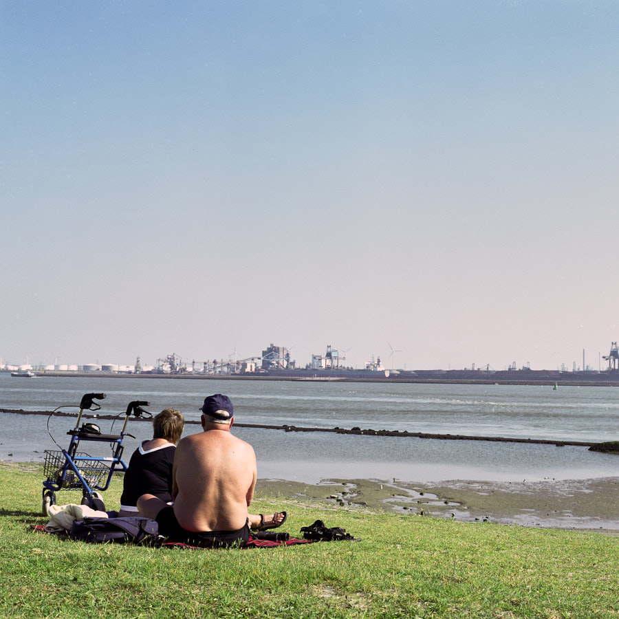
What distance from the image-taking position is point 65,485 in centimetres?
897

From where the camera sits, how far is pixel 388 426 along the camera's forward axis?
52906 millimetres

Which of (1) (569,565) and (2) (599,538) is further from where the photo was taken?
(2) (599,538)

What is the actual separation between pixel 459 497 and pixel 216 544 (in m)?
14.9

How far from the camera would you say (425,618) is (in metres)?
4.50

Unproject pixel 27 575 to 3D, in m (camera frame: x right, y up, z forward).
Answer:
(-2.13, -2.01, 5.03)

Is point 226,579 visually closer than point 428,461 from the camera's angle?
Yes

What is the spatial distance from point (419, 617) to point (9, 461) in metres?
22.1

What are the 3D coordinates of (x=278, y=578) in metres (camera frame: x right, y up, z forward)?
(-0.24, -2.06, 5.10)

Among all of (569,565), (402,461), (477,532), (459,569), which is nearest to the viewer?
(459,569)

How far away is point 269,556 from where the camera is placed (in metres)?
5.88

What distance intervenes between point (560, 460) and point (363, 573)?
1187 inches

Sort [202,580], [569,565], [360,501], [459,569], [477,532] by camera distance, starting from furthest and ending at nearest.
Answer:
[360,501] > [477,532] > [569,565] > [459,569] > [202,580]

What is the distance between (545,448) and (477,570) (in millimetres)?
34639

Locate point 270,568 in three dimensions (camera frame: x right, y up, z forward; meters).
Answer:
(-0.31, -2.07, 5.32)

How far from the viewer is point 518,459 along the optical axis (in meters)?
32.3

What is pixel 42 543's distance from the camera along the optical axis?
6.11 metres

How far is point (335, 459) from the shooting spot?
29.8 metres

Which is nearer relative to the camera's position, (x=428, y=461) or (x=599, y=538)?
(x=599, y=538)

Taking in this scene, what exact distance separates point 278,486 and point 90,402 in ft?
39.9

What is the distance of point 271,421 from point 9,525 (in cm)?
4774

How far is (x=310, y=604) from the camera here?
4625 mm

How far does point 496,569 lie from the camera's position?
6.41 m
